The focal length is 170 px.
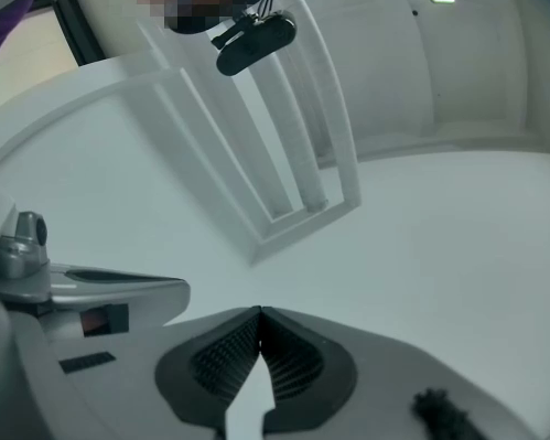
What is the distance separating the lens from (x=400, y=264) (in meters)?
0.521

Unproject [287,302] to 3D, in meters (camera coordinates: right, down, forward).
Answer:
(0.049, 0.314, 0.594)

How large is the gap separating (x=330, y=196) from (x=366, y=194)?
20.9cm

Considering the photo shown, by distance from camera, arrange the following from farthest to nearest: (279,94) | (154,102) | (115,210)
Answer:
(279,94), (154,102), (115,210)

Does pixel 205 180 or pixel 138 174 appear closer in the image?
pixel 138 174

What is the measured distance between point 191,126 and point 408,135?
2083 millimetres

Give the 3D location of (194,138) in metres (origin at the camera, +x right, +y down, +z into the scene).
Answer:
(-0.334, -0.349, 0.623)

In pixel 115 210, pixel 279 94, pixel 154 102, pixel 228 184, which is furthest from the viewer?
pixel 228 184

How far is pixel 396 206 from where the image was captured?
28.10 inches

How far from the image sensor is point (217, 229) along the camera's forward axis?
0.691m

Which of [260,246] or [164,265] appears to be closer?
[164,265]

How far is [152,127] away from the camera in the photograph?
468 millimetres

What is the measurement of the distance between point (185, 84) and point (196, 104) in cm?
10.9

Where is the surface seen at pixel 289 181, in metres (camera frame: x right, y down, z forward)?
(0.084, -0.224, 0.959)

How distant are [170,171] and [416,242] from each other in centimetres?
96.3

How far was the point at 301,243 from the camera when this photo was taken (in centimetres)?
79.8

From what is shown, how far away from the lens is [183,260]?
1.773 feet

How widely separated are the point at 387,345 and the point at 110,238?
0.587 meters

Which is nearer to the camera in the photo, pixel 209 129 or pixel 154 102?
pixel 154 102

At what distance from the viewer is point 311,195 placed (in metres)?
0.901

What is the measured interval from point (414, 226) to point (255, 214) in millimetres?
776

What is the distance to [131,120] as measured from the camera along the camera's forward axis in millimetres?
401

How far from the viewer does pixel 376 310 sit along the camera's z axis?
0.448 m
